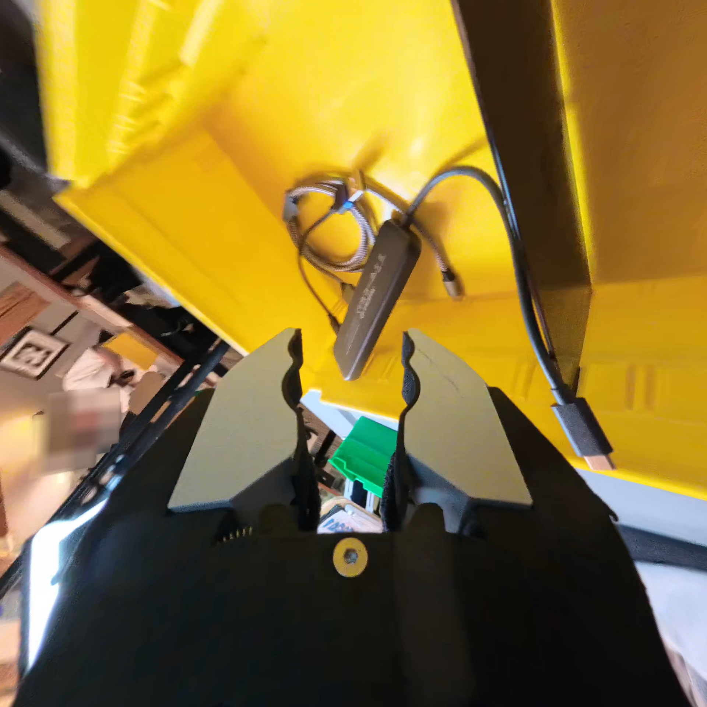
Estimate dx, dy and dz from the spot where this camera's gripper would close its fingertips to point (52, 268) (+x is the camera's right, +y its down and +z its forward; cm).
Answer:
(-116.8, -32.1, 100.6)

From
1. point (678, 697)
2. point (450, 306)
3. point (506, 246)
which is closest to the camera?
point (678, 697)

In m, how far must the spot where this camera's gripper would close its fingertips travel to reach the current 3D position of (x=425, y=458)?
0.083

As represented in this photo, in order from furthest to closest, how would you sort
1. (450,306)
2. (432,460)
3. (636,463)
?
(450,306) → (636,463) → (432,460)

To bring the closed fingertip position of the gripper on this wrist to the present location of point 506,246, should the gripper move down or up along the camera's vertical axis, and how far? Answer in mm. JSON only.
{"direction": "up", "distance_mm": 52}

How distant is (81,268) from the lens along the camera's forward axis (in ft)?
4.888

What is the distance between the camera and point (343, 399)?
0.772 ft

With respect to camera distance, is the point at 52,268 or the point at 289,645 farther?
the point at 52,268

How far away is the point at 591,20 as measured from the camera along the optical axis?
9.8 centimetres

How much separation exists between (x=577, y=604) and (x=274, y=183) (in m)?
0.254

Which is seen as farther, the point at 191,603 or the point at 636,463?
the point at 636,463

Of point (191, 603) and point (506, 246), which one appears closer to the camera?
point (191, 603)

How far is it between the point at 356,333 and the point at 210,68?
0.518ft

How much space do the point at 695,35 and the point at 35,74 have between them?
1.397 feet

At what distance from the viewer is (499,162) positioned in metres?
0.079

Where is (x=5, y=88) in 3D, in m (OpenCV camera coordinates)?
(-0.279, -0.212, 0.238)

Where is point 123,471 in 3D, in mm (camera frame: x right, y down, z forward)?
(-407, 209, 526)

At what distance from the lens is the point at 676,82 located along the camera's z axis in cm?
9.9

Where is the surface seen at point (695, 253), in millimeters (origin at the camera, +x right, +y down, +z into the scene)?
(152, -44, 132)

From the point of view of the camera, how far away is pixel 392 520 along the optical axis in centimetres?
8.9

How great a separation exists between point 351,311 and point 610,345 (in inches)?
5.90

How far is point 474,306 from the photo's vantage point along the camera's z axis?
20.8cm

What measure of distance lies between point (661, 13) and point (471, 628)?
0.554 ft

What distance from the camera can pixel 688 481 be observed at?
10.3 cm

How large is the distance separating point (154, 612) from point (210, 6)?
171 millimetres

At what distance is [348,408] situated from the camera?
0.746 ft

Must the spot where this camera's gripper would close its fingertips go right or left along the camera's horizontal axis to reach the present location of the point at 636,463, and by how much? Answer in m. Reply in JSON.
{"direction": "right", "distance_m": 0.109}
